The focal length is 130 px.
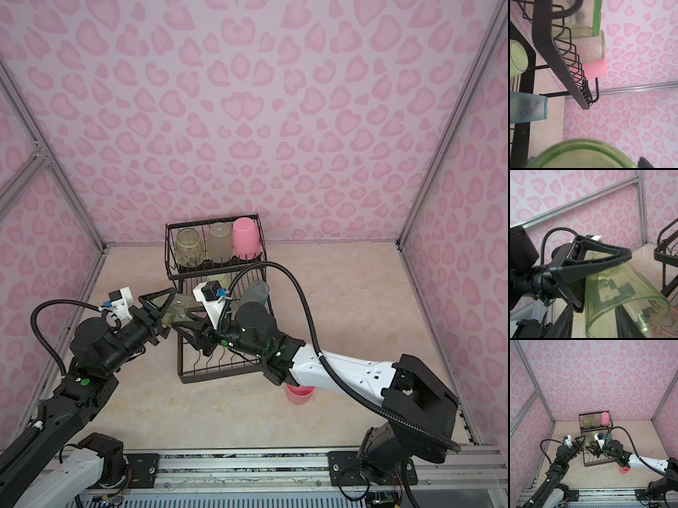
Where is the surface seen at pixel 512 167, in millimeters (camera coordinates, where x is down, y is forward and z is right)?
(208, 312, -218)

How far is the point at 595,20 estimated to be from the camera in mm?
175

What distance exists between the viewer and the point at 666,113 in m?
0.879

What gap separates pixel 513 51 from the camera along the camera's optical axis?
233mm

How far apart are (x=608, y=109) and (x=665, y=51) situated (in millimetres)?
482

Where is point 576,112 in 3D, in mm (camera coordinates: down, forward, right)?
(203, 939, -135)

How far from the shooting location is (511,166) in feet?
1.026

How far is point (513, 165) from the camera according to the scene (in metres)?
0.312

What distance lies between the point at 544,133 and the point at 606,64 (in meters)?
0.444

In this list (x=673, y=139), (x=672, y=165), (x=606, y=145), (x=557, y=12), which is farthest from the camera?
(x=673, y=139)

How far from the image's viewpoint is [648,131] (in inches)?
32.81

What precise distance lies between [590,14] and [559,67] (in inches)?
3.12

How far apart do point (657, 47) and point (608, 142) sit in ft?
1.972

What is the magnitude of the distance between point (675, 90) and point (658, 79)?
15.3 cm

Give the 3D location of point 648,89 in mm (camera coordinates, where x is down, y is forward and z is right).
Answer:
(38, 951, 392)

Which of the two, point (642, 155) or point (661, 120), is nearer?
point (642, 155)

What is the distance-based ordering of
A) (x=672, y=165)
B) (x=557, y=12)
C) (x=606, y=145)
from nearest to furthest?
(x=606, y=145), (x=557, y=12), (x=672, y=165)

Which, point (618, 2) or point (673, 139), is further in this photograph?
point (673, 139)

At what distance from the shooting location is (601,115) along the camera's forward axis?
910 mm

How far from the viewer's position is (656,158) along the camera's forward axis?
0.757 meters

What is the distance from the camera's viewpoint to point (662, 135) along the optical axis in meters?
0.814

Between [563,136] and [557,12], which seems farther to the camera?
[563,136]

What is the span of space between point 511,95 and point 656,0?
57.6 cm
